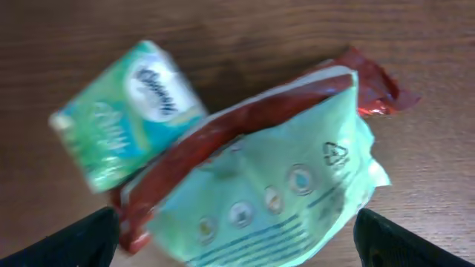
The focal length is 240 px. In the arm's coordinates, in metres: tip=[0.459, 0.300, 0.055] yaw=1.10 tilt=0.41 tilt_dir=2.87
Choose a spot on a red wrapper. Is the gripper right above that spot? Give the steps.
Red wrapper: pixel (215, 137)
Going straight down, the gripper lands at: (236, 213)
Offset right in the picture ~ -0.013 m
Offset up in the picture ~ 0.032 m
Picture right, in the arm's axes = (cos(yaw), sin(yaw)) = (cos(1.10), sin(1.10)) = (0.454, 0.891)
Picture up, in the arm's axes = (-sin(yaw), cos(yaw)) = (-0.891, 0.454)
Move = offset right * picture right + offset up * picture up = -0.013 * (0.454, 0.891) + 0.032 * (-0.891, 0.454) = (-0.034, 0.003) m
Target = tip + move = (0.459, 0.300) + (-0.034, 0.003) = (0.425, 0.303) m
Distance to move = sqrt((-0.034)**2 + 0.003**2) = 0.034 m
Lined up (within 0.02 m)? 0.034 >= 0.02, so no
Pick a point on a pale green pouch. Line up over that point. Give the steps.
Pale green pouch: pixel (289, 185)
Going straight down, the gripper lands at: (236, 213)
Offset right in the picture ~ 0.021 m
Offset up in the picture ~ 0.014 m
Picture right, in the arm's axes = (cos(yaw), sin(yaw)) = (cos(1.10), sin(1.10)) = (0.454, 0.891)
Picture up, in the arm's axes = (-sin(yaw), cos(yaw)) = (-0.891, 0.454)
Move = offset right * picture right + offset up * picture up = 0.021 * (0.454, 0.891) + 0.014 * (-0.891, 0.454) = (-0.003, 0.025) m
Target = tip + move = (0.459, 0.300) + (-0.003, 0.025) = (0.456, 0.325) m
Distance to move = sqrt((-0.003)**2 + 0.025**2) = 0.025 m
Lined up already (within 0.02 m)? 0.025 >= 0.02, so no
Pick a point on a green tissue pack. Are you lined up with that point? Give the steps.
Green tissue pack: pixel (122, 111)
Going straight down, the gripper lands at: (236, 213)
Offset right in the picture ~ -0.066 m
Offset up in the picture ~ 0.045 m
Picture right, in the arm's axes = (cos(yaw), sin(yaw)) = (cos(1.10), sin(1.10)) = (0.454, 0.891)
Picture up, in the arm's axes = (-sin(yaw), cos(yaw)) = (-0.891, 0.454)
Move = offset right * picture right + offset up * picture up = -0.066 * (0.454, 0.891) + 0.045 * (-0.891, 0.454) = (-0.070, -0.038) m
Target = tip + move = (0.459, 0.300) + (-0.070, -0.038) = (0.389, 0.262) m
Distance to move = sqrt((-0.070)**2 + (-0.038)**2) = 0.080 m
Lined up (within 0.02 m)? 0.080 >= 0.02, so no
